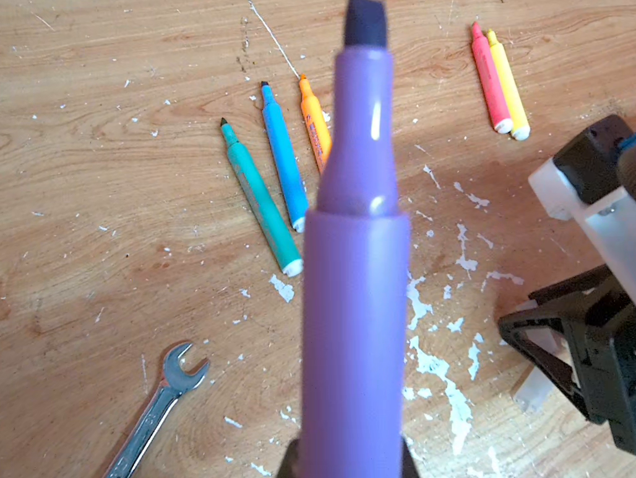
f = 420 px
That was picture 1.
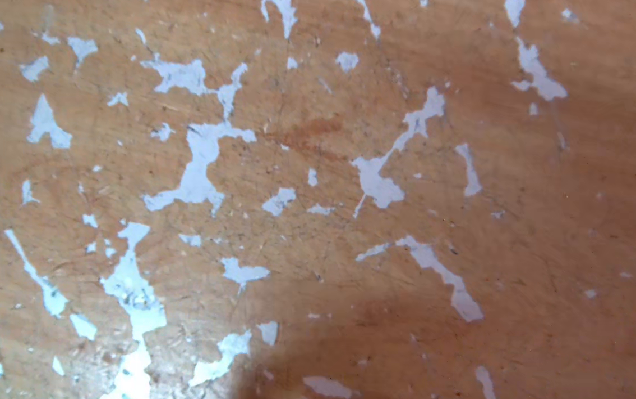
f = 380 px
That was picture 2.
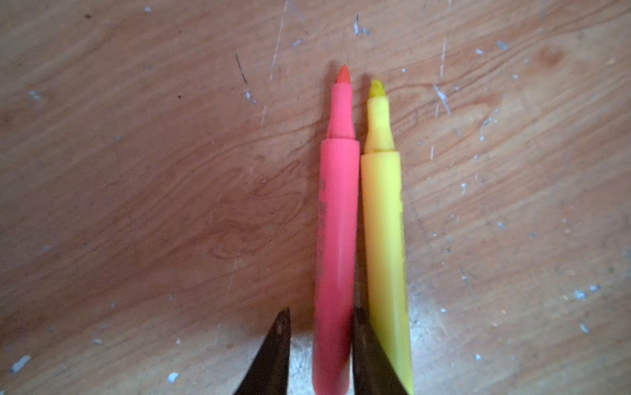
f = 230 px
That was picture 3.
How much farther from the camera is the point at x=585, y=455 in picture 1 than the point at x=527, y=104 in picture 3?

18.4 centimetres

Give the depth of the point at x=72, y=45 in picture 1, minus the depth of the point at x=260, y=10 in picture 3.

23.0 centimetres

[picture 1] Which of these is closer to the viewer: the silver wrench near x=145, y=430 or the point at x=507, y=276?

the silver wrench near x=145, y=430

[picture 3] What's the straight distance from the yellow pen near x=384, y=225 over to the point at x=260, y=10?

9.4 centimetres

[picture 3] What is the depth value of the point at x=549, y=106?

9.4 centimetres

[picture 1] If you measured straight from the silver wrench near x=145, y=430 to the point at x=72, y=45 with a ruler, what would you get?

26.7 centimetres

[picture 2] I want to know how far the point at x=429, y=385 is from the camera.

10.7 centimetres

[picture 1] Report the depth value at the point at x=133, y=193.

28.8 centimetres

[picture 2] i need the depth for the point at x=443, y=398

10.6 centimetres

